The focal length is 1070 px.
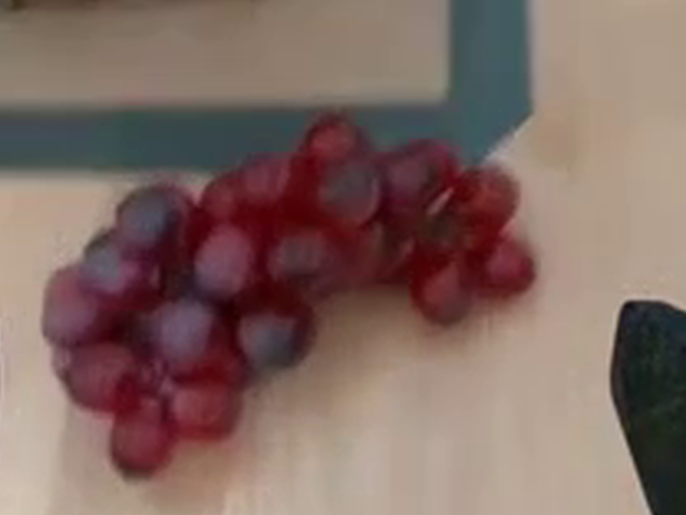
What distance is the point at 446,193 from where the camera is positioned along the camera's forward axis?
0.29 meters

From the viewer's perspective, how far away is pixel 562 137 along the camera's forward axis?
1.036ft

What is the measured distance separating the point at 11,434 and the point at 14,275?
0.05m

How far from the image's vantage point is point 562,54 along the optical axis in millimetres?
327

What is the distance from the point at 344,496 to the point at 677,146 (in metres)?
0.13

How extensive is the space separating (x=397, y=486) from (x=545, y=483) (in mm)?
36

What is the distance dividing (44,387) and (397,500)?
0.337 feet

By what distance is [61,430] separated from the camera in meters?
0.29

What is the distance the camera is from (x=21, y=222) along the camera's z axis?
0.32 m

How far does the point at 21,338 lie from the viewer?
0.31m

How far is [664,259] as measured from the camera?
29.8cm

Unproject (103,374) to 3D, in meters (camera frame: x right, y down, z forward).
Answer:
(-0.060, 0.029, 0.266)

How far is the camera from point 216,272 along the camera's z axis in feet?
0.86

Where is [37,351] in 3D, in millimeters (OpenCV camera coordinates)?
(-89, 27, 304)

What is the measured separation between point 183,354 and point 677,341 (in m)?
0.18

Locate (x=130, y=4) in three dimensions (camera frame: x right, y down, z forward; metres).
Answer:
(-0.073, -0.086, 0.352)

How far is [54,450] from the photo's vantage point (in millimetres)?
291
